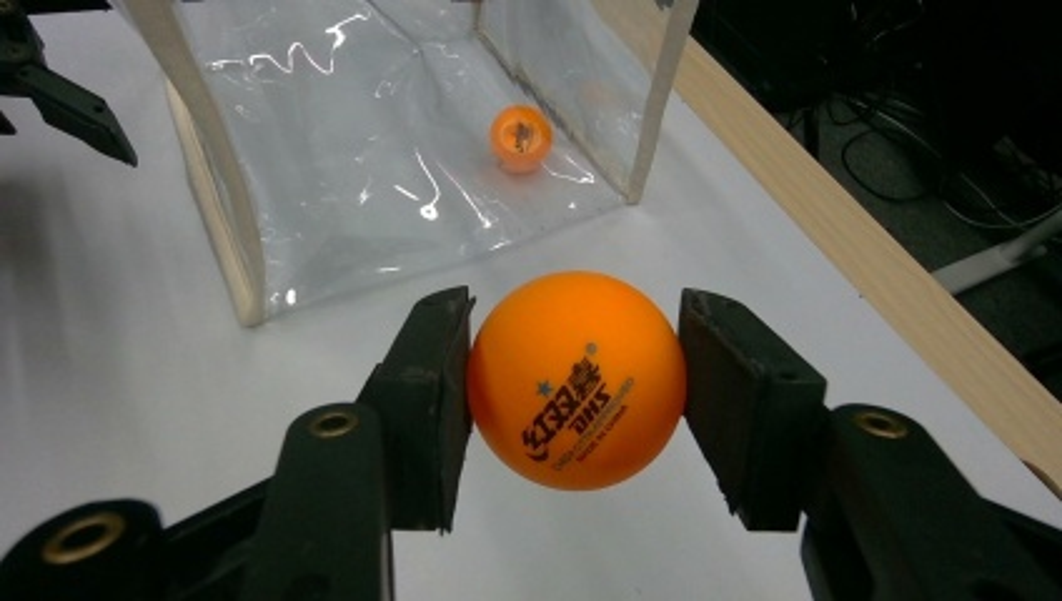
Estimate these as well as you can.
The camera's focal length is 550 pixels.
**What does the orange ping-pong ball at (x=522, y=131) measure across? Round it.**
That'd be about 0.04 m.

